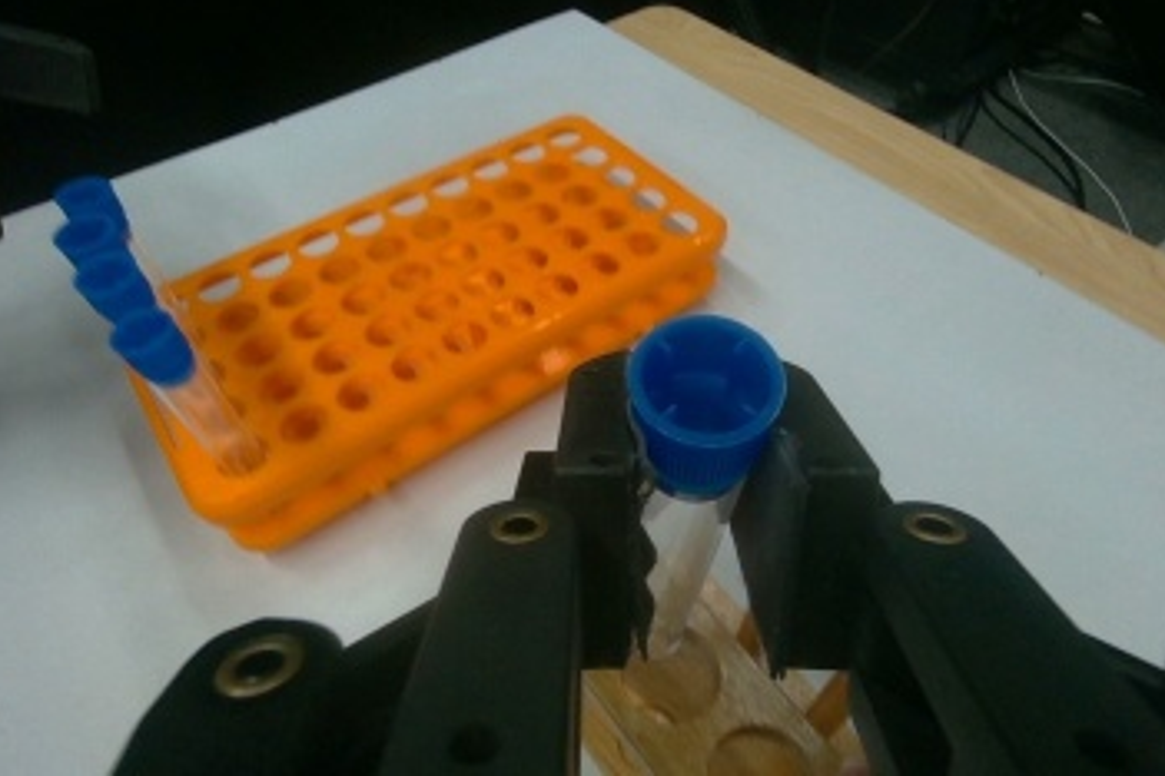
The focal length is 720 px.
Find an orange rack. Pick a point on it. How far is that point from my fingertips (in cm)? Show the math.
Where the fingertips would meet: at (669, 419), depth ≈ 11.2 cm
Orange rack: at (393, 323), depth ≈ 29.3 cm
Forward = object depth − fingertip depth = 29.3 − 11.2 = 18.1 cm
Right of the fingertips ≈ -9.8 cm
Down from the fingertips ≈ -2.8 cm
Total distance = √(forward² + right² + down²) = √(18.1² + (-9.8)² + (-2.8)²) = 20.8 cm
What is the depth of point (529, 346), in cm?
28.7
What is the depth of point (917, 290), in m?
0.37
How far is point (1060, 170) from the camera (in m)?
1.50
